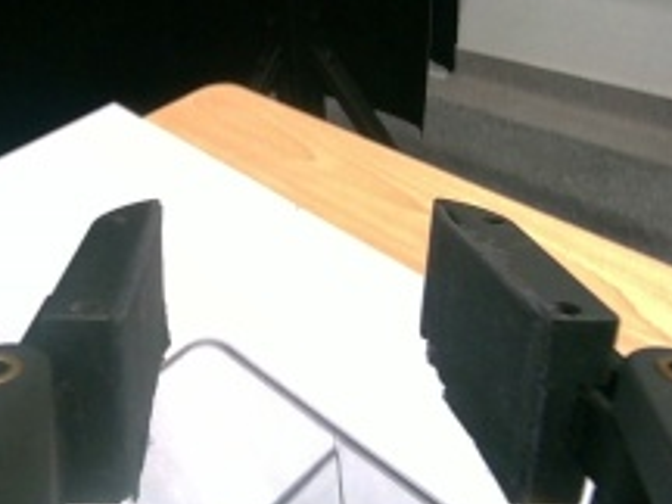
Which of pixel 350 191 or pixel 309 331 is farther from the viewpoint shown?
pixel 350 191

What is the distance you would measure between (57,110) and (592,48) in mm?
1169

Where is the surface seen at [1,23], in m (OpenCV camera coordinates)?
(-0.427, -0.294, 0.801)

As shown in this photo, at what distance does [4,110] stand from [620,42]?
1.254 m

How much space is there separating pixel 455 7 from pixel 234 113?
4.438ft

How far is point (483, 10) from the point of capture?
1662 mm

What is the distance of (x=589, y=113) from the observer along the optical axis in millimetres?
1637

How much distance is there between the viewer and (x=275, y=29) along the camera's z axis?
50.27 inches

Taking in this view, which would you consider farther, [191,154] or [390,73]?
[390,73]

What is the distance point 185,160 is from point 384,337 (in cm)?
18.5

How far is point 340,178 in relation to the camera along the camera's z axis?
1.386 ft

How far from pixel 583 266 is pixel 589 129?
1354 mm

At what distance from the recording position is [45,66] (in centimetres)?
87.6

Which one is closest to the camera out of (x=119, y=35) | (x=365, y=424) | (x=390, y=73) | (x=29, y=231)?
(x=365, y=424)

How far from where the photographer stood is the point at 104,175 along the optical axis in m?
0.403

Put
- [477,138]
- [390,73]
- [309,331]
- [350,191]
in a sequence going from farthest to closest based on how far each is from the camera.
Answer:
[477,138] > [390,73] > [350,191] > [309,331]

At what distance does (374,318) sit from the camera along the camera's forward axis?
1.006 feet

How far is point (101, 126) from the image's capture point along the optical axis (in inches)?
17.70

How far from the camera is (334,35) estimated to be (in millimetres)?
1406

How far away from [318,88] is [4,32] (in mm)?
730

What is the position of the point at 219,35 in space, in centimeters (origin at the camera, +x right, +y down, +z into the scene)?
(-20.5, -38.0, 115.3)

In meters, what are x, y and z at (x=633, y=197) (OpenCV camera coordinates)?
(0.577, -0.110, 1.426)
